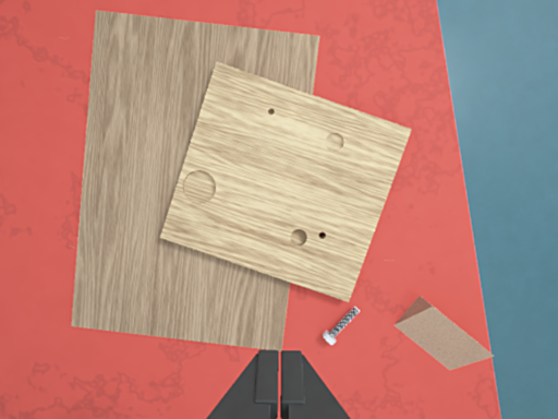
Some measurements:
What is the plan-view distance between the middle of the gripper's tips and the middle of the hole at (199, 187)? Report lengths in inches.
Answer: 4
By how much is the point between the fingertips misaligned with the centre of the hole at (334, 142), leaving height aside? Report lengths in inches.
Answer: 4
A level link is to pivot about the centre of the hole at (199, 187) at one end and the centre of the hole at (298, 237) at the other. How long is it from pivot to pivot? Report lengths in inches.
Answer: 4
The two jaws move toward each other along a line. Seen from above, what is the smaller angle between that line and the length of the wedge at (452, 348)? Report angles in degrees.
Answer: 38
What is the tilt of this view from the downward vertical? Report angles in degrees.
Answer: 4
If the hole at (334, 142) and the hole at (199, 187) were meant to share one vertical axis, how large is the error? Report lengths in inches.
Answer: 6
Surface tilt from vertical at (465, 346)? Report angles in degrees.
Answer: 50
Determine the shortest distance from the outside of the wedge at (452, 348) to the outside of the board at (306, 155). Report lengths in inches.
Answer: 2
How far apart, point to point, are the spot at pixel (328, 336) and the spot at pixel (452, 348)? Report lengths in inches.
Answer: 5
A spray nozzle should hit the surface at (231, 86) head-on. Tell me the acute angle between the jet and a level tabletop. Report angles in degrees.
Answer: 90
